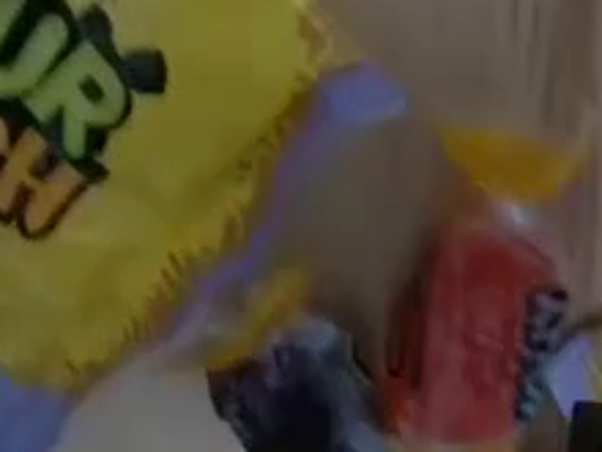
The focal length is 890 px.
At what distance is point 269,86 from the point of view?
9.4cm

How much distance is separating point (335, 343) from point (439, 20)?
1.64 inches

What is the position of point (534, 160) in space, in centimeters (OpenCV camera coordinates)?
(2.9, -0.8, 11.1)

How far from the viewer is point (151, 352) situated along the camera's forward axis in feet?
0.348

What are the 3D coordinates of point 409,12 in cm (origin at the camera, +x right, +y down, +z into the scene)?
(1.3, -2.5, 10.4)

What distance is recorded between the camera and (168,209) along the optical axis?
0.098 metres

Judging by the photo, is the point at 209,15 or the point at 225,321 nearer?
the point at 209,15

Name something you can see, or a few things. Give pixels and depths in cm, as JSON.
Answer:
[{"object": "red candy", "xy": [463, 324], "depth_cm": 11.0}]

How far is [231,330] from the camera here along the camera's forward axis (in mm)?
114

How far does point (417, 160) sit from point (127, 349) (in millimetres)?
42

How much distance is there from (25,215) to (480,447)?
0.221 feet

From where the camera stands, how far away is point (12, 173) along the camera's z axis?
0.095m

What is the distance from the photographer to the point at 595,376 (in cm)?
12.4

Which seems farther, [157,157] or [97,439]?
[97,439]

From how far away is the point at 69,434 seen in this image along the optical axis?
4.86 inches

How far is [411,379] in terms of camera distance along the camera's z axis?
0.114 meters

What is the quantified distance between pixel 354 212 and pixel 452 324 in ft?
0.062
